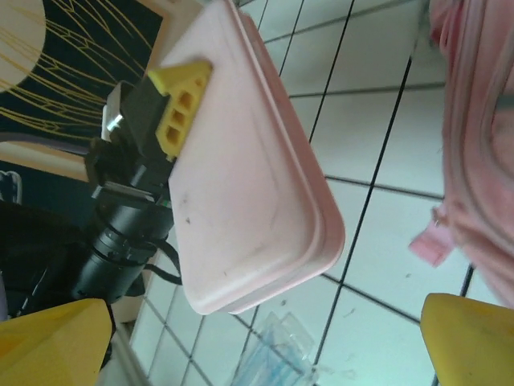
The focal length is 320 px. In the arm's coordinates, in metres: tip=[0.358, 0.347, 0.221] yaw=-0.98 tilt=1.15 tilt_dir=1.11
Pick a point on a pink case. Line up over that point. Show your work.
Pink case: pixel (259, 228)
Spot straight below the gripper: (484, 331)
Gap right in the picture ≈ -0.023 m
Gap up in the picture ≈ 0.037 m
Picture right, in the arm's axes = (cos(yaw), sin(yaw)) = (cos(-0.98), sin(-0.98)) = (0.557, -0.830)
Picture up, in the arm's axes = (-sin(yaw), cos(yaw)) = (0.830, 0.557)
Move = gap right × picture right + gap up × picture up = -0.023 × (0.557, -0.830) + 0.037 × (0.830, 0.557) = (0.018, 0.040) m
New position = tip + move = (0.358, 0.347) + (0.018, 0.040) = (0.376, 0.387) m
Distance to move = √(0.018² + 0.040²) = 0.044 m
Already lined up (within 0.02 m)? 0.044 ≥ 0.02, so no
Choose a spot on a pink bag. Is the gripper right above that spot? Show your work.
Pink bag: pixel (471, 30)
Spot straight below the gripper: (484, 331)
Gap right in the picture ≈ 0.065 m (as if seen from straight overhead; perspective puts the point's pixel left of the landing spot)
Gap up in the picture ≈ 0.159 m
Picture right, in the arm's axes = (cos(yaw), sin(yaw)) = (cos(-0.98), sin(-0.98)) = (0.557, -0.830)
Picture up, in the arm's axes = (-sin(yaw), cos(yaw)) = (0.830, 0.557)
Move = gap right × picture right + gap up × picture up = 0.065 × (0.557, -0.830) + 0.159 × (0.830, 0.557) = (0.168, 0.035) m
New position = tip + move = (0.358, 0.347) + (0.168, 0.035) = (0.526, 0.382) m
Distance to move = √(0.168² + 0.035²) = 0.172 m
Lined up (within 0.02 m)? 0.172 ≥ 0.02, so no
